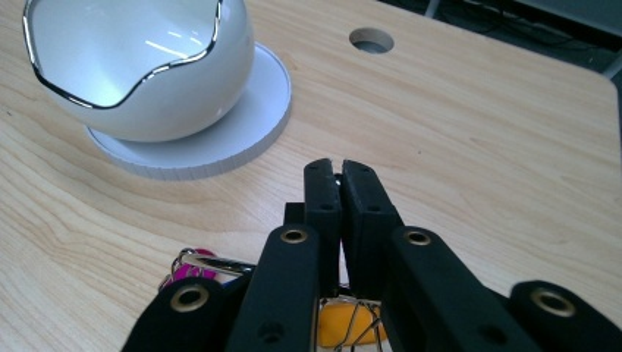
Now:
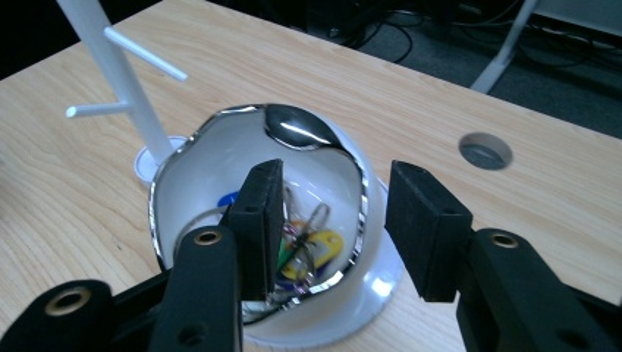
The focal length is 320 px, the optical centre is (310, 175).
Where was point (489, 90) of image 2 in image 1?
hidden
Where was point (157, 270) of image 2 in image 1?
[52, 129]
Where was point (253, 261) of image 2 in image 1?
on the gripper
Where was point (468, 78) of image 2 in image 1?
hidden
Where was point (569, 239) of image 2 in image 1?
[429, 98]
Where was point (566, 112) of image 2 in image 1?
hidden
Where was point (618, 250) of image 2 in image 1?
[463, 103]
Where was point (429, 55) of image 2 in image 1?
hidden
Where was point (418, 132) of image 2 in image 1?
[315, 26]
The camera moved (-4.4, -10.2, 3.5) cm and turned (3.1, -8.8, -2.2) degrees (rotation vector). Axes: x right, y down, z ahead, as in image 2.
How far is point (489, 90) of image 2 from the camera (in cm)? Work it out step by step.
Same point in image 1: hidden, so can't triangulate
Estimated depth ≈ 131.2 cm
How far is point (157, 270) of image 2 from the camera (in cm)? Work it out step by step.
Same point in image 1: (52, 129)
Lens distortion: small
With the camera's turn undone = (52, 129) rotated by (-3.1, 8.8, 2.2) degrees = (127, 142)
Parallax in y = 142 − 270 = -128 px
Pixels from centre = 142 − 175 = -33 px
Depth = (focal length × move down − pixels from centre × move ahead) ÷ parallax = (320 × (-10.2) − (-33) × 3.5) ÷ (-128) = (-3264 − (-115.5)) ÷ (-128) = -3148.5 ÷ (-128) = 24.6 cm
